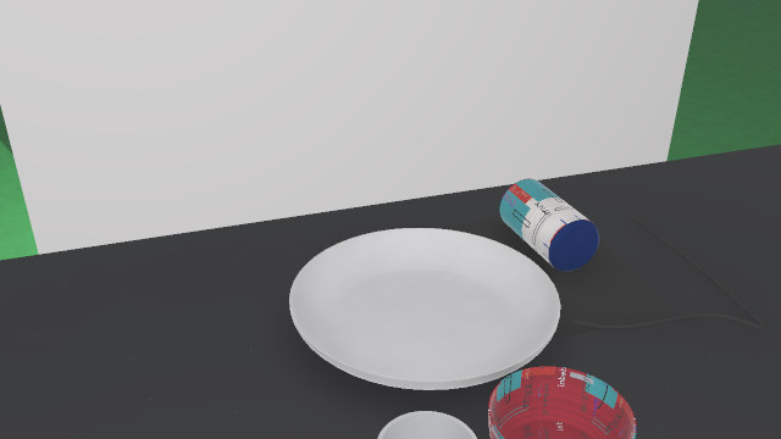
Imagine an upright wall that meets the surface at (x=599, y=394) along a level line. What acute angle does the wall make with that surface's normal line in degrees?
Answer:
84°
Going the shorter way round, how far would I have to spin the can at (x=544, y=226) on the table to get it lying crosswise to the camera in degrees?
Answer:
69°
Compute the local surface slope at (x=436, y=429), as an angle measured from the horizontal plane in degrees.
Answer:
90°
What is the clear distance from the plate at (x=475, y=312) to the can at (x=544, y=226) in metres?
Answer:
0.03m
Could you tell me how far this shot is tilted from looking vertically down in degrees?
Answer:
62°
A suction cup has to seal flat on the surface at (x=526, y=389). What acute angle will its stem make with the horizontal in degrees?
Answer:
11°
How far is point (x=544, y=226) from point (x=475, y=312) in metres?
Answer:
0.14m
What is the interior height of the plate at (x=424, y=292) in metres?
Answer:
0.03m
